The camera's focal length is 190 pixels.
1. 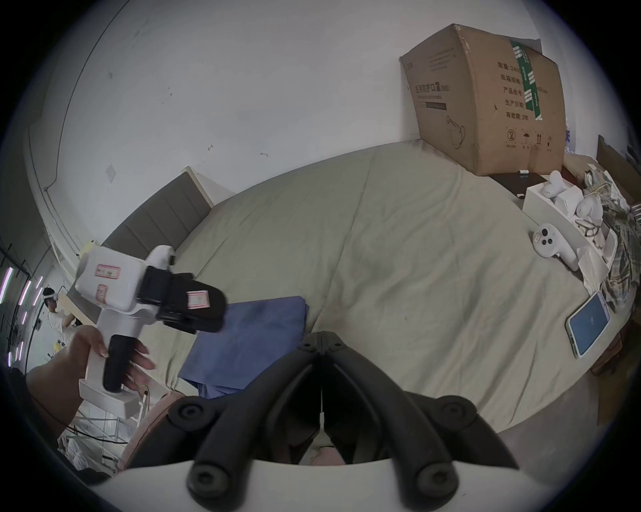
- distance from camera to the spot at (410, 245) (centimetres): 34
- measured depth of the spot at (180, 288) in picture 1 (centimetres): 16
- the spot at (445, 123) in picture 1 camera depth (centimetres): 52
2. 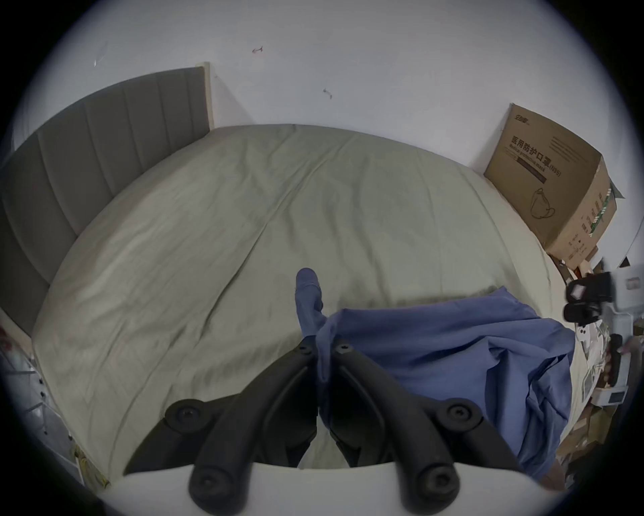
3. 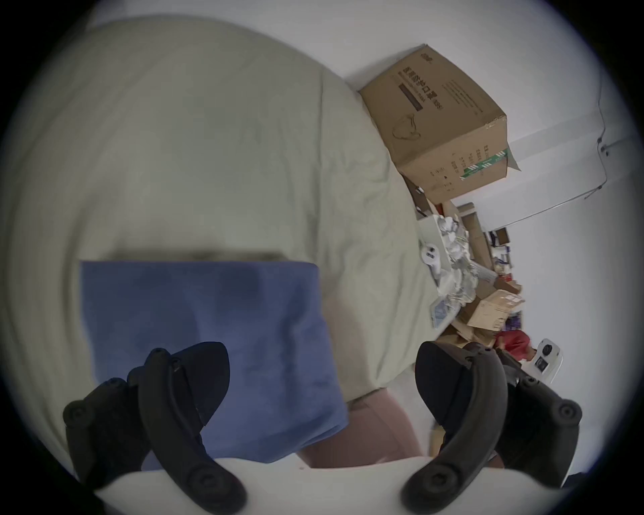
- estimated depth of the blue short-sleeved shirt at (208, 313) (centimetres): 13
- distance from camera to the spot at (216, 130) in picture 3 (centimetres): 19
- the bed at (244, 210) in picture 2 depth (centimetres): 28
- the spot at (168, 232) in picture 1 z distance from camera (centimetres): 90
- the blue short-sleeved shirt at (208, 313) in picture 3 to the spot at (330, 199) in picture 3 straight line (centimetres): 25
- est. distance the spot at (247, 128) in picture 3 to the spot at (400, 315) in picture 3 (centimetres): 43
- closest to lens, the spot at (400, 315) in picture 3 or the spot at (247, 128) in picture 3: spot at (247, 128) in picture 3
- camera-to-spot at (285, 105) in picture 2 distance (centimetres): 69
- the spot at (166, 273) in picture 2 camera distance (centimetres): 20
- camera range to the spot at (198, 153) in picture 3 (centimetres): 17
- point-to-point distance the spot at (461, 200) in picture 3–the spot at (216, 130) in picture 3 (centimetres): 289
